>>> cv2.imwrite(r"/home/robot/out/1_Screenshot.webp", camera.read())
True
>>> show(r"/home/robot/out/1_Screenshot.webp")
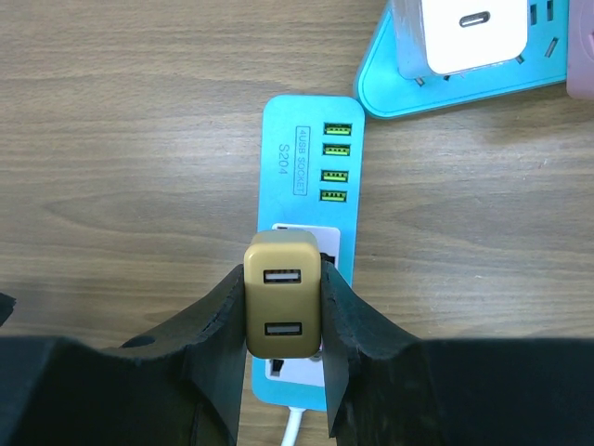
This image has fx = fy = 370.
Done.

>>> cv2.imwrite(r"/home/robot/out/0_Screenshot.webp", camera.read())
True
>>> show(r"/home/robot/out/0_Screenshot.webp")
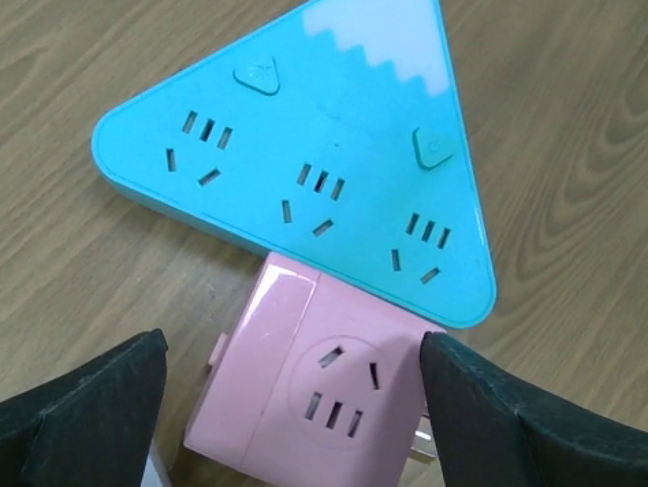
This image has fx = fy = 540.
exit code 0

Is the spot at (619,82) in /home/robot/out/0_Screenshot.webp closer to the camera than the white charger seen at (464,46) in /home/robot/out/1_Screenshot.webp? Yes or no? No
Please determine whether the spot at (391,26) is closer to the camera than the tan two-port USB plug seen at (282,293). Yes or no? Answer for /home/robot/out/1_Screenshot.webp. No
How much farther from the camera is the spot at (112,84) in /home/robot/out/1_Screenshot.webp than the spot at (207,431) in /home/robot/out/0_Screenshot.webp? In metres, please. 0.083
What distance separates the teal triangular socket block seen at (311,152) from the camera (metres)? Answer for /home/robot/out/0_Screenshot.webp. 0.186
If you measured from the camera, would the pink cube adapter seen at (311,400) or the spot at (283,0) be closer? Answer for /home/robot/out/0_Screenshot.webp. pink cube adapter seen at (311,400)
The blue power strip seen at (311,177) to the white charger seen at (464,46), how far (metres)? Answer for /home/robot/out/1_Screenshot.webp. 0.085
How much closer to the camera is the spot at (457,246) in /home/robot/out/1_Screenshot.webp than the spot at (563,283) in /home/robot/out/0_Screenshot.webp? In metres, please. 0.039
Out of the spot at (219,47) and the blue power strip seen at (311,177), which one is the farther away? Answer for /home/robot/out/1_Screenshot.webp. spot at (219,47)
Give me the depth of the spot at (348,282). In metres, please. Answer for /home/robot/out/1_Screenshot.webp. 0.181
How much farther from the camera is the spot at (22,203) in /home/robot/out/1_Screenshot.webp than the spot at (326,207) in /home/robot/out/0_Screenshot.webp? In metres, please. 0.048
